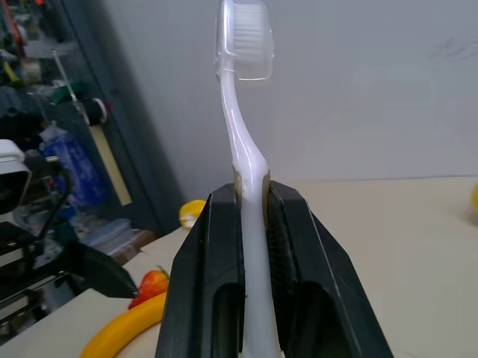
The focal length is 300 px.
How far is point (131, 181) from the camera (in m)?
1.017
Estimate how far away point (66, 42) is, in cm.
93.0
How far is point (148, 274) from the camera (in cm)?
45.9
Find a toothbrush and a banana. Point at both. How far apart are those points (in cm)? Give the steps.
Toothbrush: pixel (244, 35), depth ≈ 13.4 cm
Banana: pixel (137, 320), depth ≈ 38.6 cm
Gap across the image ≈ 28.7 cm
Depth gap = 38.6 − 13.4 = 25.2 cm
Total distance = √(gap across the image² + depth gap²) = √(28.7² + 25.2²) = 38.2 cm
